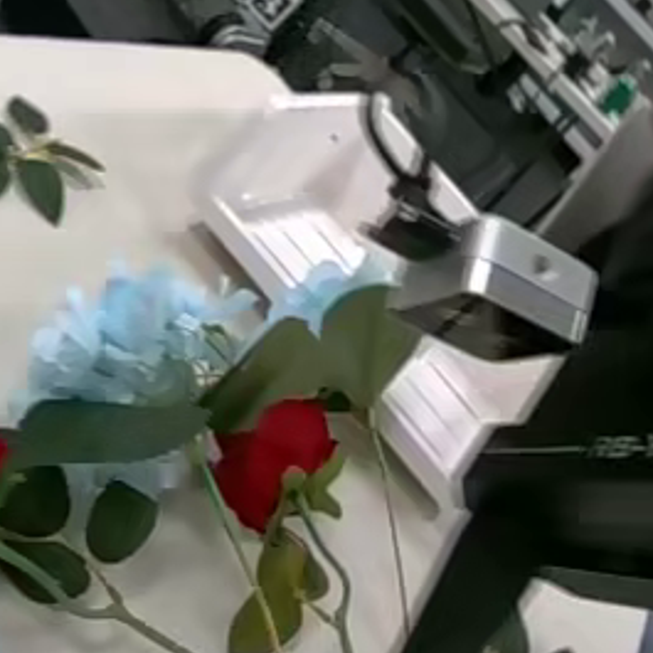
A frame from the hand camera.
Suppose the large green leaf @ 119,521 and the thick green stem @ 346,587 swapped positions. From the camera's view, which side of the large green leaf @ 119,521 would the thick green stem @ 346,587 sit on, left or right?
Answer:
left
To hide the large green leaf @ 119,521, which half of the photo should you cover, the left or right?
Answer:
left
